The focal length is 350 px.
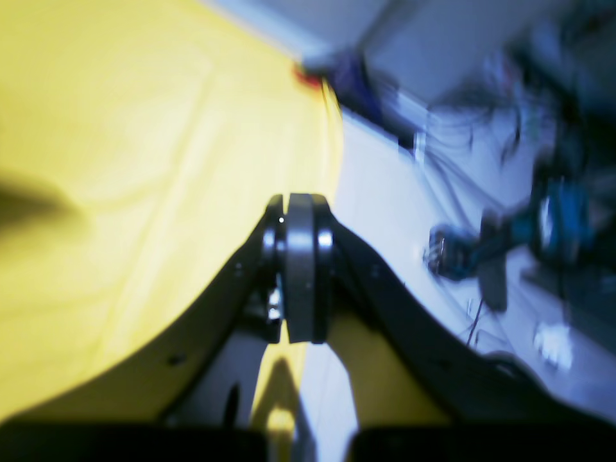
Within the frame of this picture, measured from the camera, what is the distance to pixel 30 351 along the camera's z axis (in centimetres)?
31.3

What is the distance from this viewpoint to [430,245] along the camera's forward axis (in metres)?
0.589

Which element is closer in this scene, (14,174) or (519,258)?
(14,174)

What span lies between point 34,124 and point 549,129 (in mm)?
1084

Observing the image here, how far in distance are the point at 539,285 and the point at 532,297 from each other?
3.7 centimetres

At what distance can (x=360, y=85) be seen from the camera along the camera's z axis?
55.7 cm

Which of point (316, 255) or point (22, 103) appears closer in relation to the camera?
point (316, 255)

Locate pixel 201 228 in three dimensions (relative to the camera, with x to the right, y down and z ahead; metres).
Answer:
(-0.128, -0.003, 0.421)

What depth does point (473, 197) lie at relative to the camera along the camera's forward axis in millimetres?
682

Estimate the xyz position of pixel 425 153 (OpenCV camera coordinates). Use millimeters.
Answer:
(219, -144, 659)

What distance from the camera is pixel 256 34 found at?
0.567m

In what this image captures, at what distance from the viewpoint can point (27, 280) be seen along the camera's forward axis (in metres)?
0.329

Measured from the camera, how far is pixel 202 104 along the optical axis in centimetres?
47.9

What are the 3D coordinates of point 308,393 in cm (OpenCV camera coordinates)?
(0.1, 19.3, 41.7)

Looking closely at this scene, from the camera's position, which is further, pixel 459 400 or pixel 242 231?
pixel 242 231

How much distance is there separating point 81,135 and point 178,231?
153mm

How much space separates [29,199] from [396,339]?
41.8cm

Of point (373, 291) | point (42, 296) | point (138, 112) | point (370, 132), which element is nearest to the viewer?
point (373, 291)

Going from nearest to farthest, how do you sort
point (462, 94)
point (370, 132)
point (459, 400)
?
1. point (459, 400)
2. point (370, 132)
3. point (462, 94)

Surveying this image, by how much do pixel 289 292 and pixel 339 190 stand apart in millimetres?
454

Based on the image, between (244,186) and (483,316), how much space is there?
446 mm

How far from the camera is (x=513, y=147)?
2.651 feet

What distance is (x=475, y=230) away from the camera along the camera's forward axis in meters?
0.654
